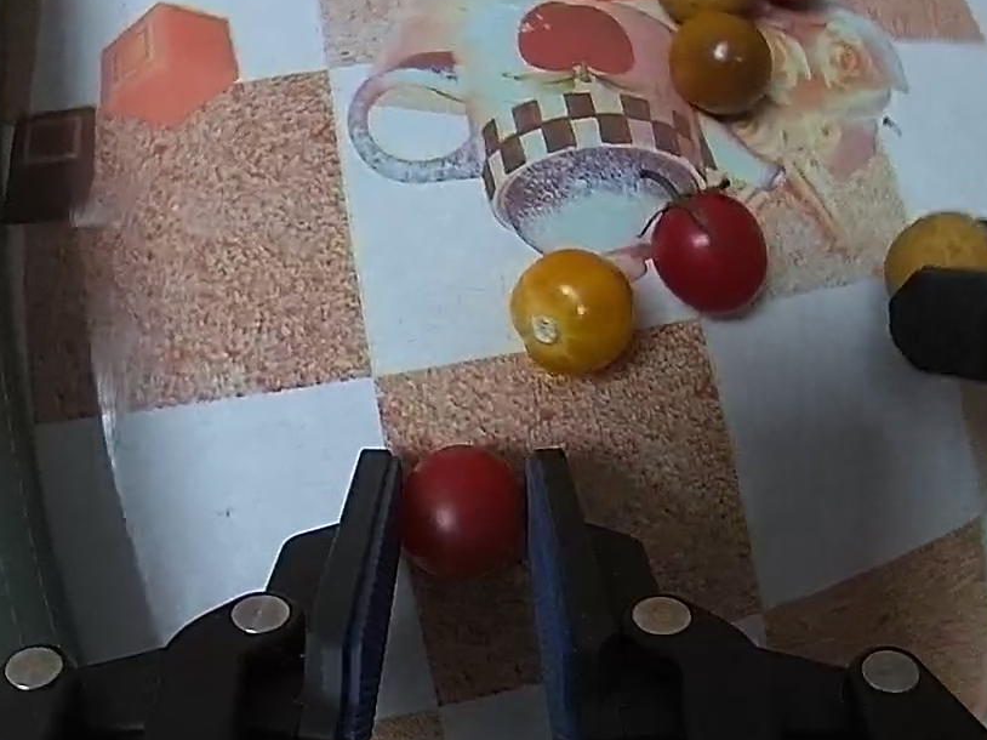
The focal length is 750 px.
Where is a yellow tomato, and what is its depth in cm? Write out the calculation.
Position in the image: (566, 301)
Opposite edges: (571, 250), (571, 374)
Size in the image = 374 - 250 = 124 px
Physical size ≈ 2.1 cm
Distance from the camera = focal length × physical size / size in the image = 750 × 2.1 / 124 = 12.7 cm
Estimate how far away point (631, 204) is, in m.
0.150
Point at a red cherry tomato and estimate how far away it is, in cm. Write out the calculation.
Position in the image: (458, 499)
Opposite edges: (462, 445), (462, 578)
Size in the image = 578 - 445 = 133 px
Physical size ≈ 2.1 cm
Distance from the camera = focal length × physical size / size in the image = 750 × 2.1 / 133 = 11.8 cm
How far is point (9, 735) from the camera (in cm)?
5.3
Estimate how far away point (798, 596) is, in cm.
13.2
